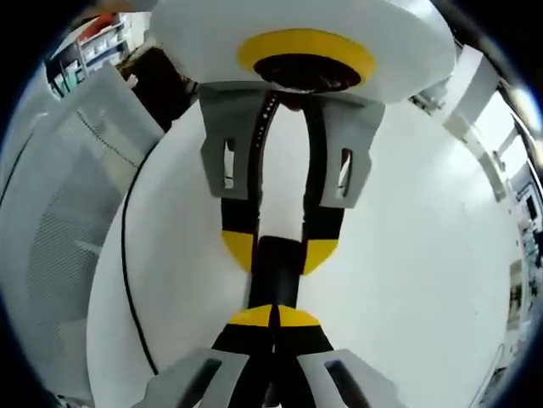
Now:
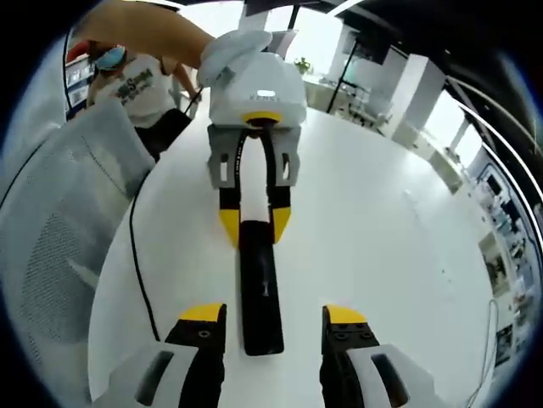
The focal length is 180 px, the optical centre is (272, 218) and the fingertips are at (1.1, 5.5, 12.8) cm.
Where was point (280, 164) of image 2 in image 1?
[335, 168]
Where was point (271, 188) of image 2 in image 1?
[313, 204]
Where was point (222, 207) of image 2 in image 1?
[225, 228]
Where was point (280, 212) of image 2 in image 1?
[320, 244]
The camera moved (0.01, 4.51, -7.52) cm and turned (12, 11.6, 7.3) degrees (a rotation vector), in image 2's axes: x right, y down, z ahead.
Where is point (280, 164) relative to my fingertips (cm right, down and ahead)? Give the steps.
Match in image 1: (335, 168)
Lens distortion: small
With the camera's turn undone = (335, 168) rotated by (-12, -11.6, -7.3) degrees = (291, 204)
Parallax in y = 204 − 164 = 40 px
Pixels from centre = 204 − 218 = -14 px
Depth = (focal length × move down − pixels from centre × move ahead) ÷ parallax = (180 × 4.51 − (-14) × (-7.52)) ÷ 40 = (811.8 − 105.28) ÷ 40 = 706.52 ÷ 40 = 17.7 cm
Right of the camera ≈ 0.8 cm
Down from the camera ≈ -5.5 cm
Offset = (right, down, depth) − fingertips = (0.8, -5.5, 17.7) − (1.1, 5.5, 12.8) = (-0.3, -11.0, 4.9) cm
Between the fingers? no
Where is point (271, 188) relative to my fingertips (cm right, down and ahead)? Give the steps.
Match in image 1: (313, 204)
Lens distortion: small
With the camera's turn undone = (313, 204) rotated by (-12, -11.6, -7.3) degrees = (276, 239)
Parallax in y = 239 − 188 = 51 px
Pixels from centre = 239 − 218 = 21 px
Depth = (focal length × move down − pixels from centre × move ahead) ÷ parallax = (180 × 4.51 − 21 × (-7.52)) ÷ 51 = (811.8 − (-157.92)) ÷ 51 = 969.72 ÷ 51 = 19.0 cm
Right of the camera = (x − centre x) × depth ÷ focal length = (271 − 272) × 19.0 ÷ 180 = -0.1 cm
Down from the camera = (y − centre y) × depth ÷ focal length = (188 − 218) × 19.0 ÷ 180 = -3.2 cm
Offset = (right, down, depth) − fingertips = (-0.1, -3.2, 19.0) − (1.1, 5.5, 12.8) = (-1.2, -8.7, 6.2) cm
Between the fingers? no
